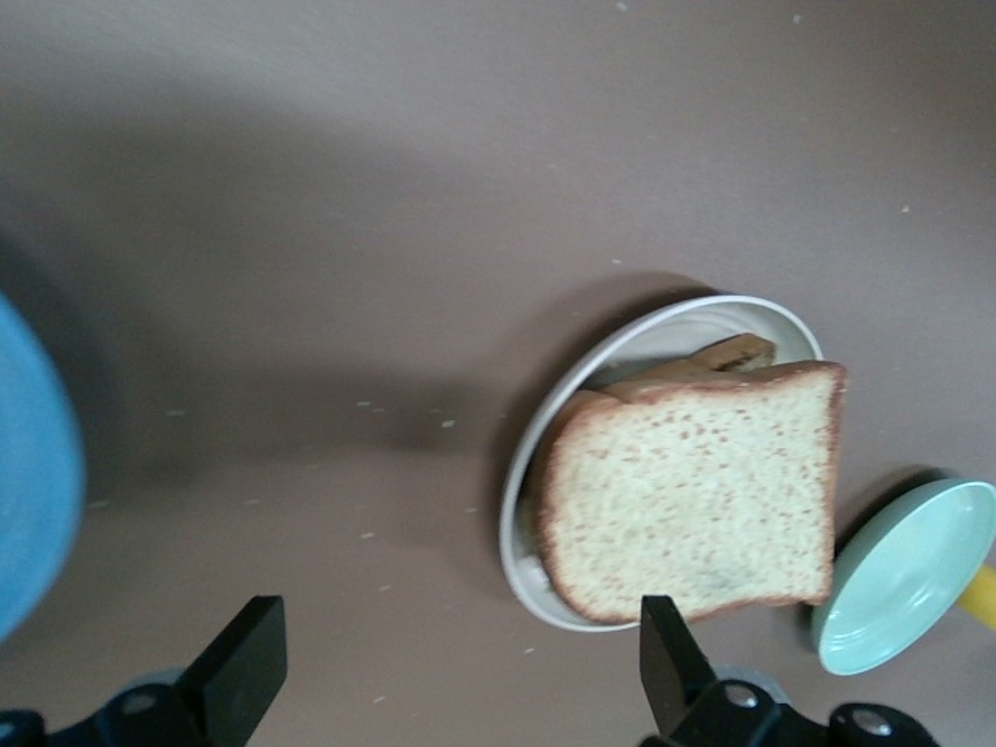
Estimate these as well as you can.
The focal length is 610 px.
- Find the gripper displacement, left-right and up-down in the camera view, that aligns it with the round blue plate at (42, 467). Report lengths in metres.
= left by 0.129; up by 0.034
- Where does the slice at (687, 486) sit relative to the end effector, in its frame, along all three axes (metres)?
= right by 0.091; up by 0.007; forward by 0.101
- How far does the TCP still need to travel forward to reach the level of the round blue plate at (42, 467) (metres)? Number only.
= 0.019
